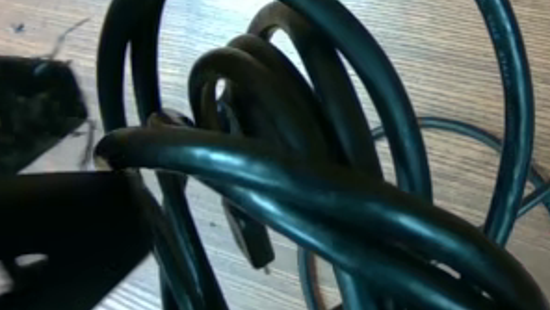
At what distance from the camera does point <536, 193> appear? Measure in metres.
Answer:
Close to 0.271 m.
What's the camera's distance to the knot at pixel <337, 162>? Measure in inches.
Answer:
3.4 in or so.
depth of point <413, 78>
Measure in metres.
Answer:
The depth is 0.302 m.
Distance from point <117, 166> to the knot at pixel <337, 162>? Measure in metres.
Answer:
roughly 0.035 m
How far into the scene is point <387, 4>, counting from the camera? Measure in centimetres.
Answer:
It's about 30.7 cm away.
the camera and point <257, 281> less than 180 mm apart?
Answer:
No
